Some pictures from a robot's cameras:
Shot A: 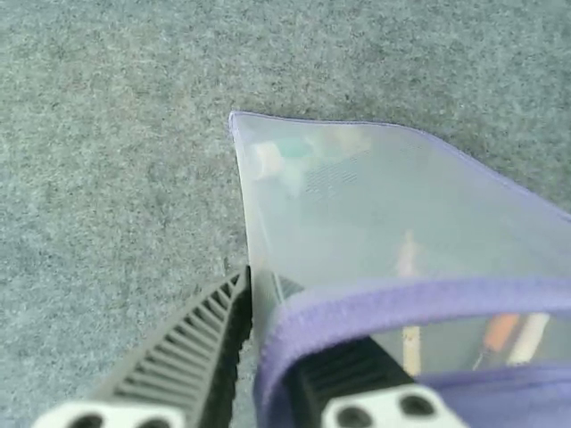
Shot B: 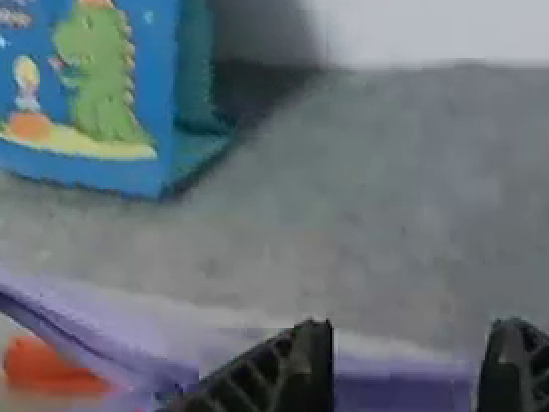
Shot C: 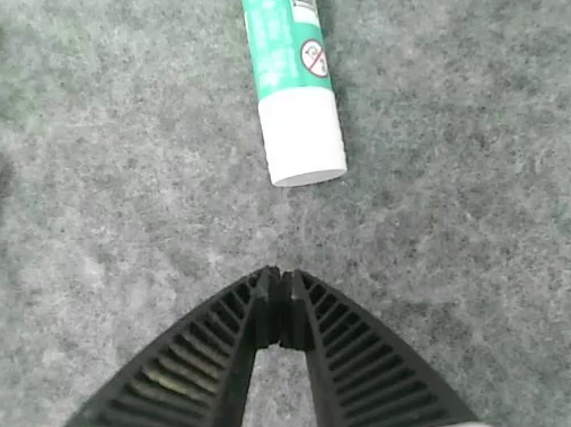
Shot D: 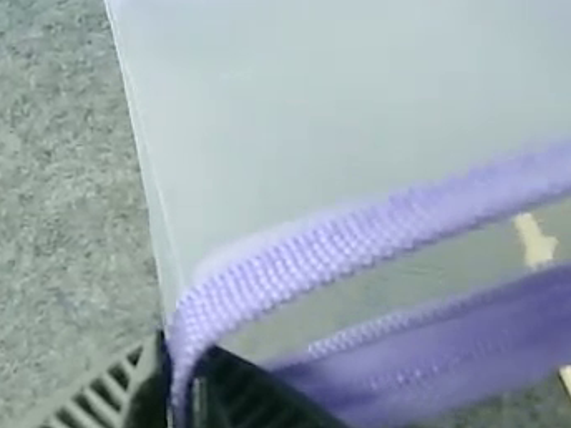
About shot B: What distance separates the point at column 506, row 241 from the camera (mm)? 402 mm
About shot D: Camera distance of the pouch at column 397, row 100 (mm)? 235 mm
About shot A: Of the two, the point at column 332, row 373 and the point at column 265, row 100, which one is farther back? the point at column 265, row 100
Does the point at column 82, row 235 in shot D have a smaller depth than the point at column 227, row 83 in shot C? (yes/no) no
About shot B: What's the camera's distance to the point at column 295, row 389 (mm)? 116 mm
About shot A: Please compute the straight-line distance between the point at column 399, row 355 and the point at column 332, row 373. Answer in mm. 193 mm
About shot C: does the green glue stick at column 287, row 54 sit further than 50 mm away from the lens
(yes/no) yes
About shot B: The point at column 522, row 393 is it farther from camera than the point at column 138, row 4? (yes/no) no
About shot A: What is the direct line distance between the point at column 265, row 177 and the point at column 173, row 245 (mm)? 77 mm
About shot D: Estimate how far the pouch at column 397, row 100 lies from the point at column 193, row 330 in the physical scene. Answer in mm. 141 mm
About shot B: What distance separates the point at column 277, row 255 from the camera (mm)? 465 mm
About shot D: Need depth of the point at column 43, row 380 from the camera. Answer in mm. 211 mm
